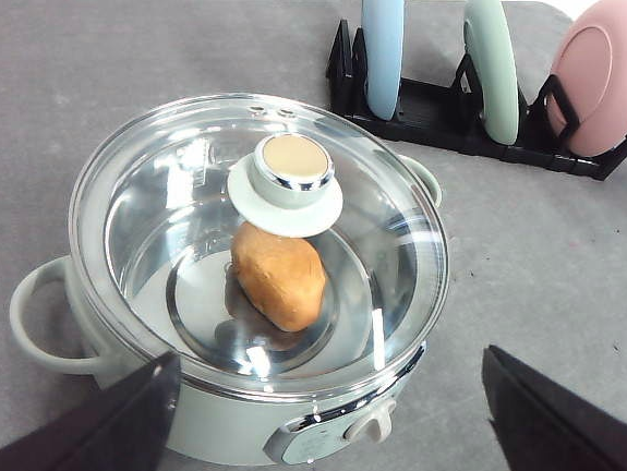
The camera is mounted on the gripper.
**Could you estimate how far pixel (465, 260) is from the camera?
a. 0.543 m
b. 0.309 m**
a.

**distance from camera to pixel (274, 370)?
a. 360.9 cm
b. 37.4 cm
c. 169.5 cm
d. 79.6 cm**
b.

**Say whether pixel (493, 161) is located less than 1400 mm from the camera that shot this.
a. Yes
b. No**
a.

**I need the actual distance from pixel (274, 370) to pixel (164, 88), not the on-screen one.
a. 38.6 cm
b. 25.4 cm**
a.

